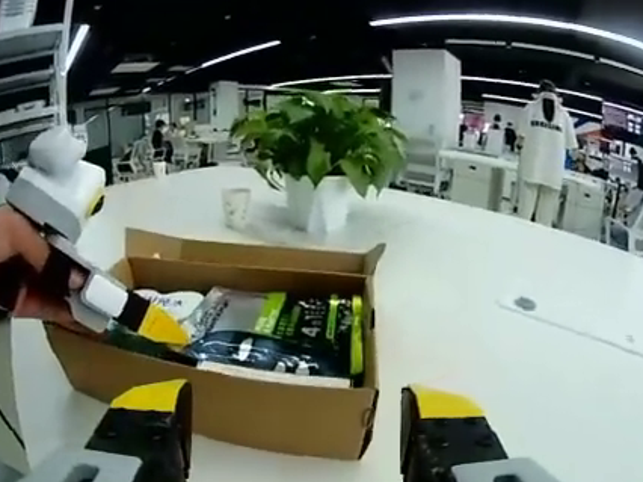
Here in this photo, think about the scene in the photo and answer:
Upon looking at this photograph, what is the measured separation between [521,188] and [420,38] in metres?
3.507

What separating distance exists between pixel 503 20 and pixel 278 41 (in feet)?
11.502

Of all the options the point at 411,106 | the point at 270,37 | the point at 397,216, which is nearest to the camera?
the point at 397,216

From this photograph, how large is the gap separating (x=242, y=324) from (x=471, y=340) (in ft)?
0.897

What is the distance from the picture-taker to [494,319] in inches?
15.40

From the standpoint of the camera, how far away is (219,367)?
21.4 cm

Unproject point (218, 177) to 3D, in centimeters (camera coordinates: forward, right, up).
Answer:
(140.3, -47.5, 29.5)

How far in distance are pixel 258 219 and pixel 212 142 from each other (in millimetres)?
4622

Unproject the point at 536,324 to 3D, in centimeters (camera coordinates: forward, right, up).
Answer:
(37.2, 31.1, -11.7)

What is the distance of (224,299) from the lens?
0.305m

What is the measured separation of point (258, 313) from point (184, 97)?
6.479 meters

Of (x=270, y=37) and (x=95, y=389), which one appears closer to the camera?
(x=95, y=389)

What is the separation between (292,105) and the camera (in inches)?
21.82

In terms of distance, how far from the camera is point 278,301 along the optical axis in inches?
12.27

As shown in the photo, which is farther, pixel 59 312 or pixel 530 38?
pixel 530 38

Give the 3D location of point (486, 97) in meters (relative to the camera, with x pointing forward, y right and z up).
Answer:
(5.232, 3.304, 2.791)

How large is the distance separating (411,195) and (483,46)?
4799mm

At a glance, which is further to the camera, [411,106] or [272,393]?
[411,106]

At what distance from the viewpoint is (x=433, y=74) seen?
473.8 centimetres

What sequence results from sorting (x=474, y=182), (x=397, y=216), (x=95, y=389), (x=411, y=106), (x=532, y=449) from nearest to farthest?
(x=532, y=449) < (x=95, y=389) < (x=397, y=216) < (x=474, y=182) < (x=411, y=106)

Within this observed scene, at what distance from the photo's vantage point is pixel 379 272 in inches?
20.61

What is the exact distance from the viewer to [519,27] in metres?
3.065

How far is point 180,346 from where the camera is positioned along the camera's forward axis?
0.226 meters
